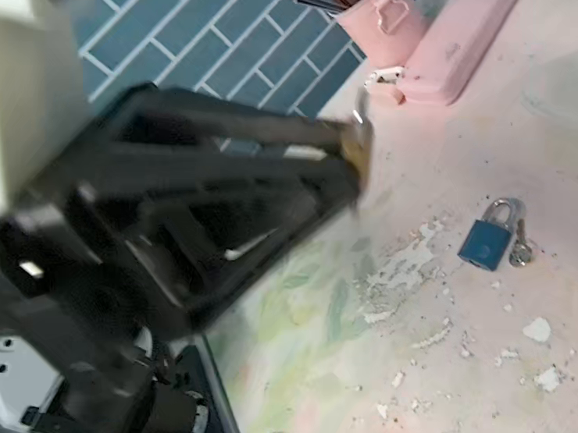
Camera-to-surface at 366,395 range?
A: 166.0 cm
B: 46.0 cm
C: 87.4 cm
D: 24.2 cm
B

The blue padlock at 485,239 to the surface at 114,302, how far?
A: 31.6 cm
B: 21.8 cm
A

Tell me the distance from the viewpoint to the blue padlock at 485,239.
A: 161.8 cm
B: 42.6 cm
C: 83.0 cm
B

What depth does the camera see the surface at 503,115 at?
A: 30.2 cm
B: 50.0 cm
B

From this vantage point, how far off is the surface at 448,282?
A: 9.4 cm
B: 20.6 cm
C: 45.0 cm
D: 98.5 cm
C

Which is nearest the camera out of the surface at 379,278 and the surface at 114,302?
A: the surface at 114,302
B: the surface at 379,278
A

